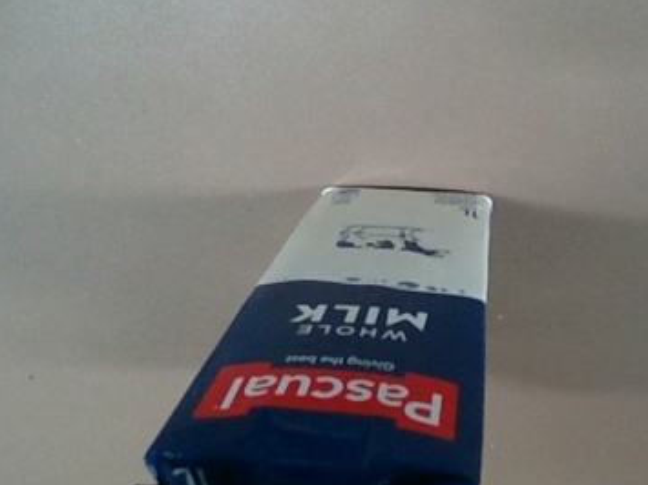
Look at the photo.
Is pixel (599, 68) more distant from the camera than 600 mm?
No.
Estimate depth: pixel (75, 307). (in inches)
About 14.0 in.
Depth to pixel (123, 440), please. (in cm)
About 38.2 cm.
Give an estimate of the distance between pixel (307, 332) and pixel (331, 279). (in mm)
About 33 mm.
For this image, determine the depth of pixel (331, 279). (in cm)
About 20.5 cm.
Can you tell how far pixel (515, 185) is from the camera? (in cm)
About 29.5 cm.
